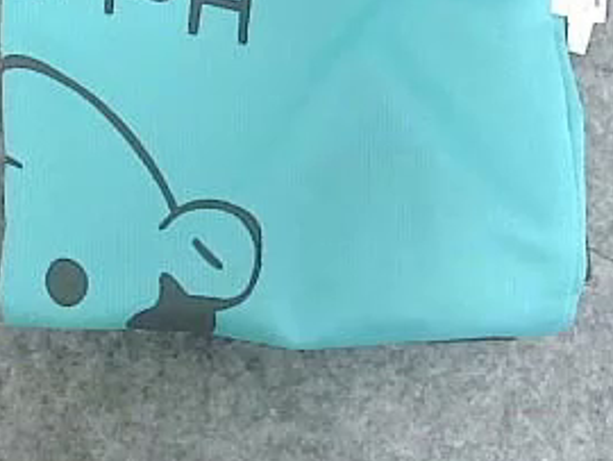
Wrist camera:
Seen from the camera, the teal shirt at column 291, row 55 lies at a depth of 27 cm.
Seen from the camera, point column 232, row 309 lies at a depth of 24 cm.
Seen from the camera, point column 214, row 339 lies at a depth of 28 cm.
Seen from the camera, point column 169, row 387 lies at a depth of 28 cm.
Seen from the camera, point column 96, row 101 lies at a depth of 25 cm.
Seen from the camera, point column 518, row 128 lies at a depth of 26 cm.
